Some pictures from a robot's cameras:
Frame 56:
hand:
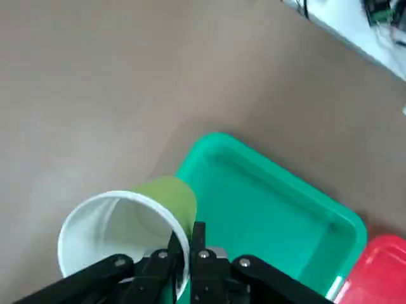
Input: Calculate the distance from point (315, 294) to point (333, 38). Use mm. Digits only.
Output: 361
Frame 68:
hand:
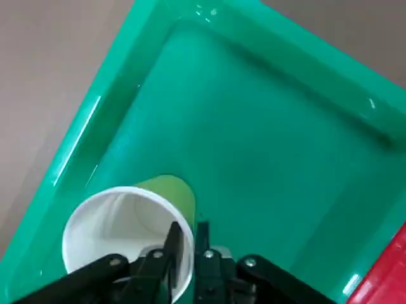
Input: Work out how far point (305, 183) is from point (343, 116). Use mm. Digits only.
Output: 66
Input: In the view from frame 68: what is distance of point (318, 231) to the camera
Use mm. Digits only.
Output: 220
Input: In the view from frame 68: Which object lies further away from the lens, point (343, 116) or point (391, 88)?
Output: point (343, 116)
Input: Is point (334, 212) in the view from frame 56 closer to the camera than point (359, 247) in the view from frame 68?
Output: Nope.
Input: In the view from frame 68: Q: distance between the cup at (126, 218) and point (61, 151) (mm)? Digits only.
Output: 74
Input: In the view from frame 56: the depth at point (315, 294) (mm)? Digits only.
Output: 84
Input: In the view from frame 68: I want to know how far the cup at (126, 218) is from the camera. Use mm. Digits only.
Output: 187
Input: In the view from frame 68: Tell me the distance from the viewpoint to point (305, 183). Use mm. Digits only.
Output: 217
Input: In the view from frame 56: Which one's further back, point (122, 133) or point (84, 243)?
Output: point (122, 133)
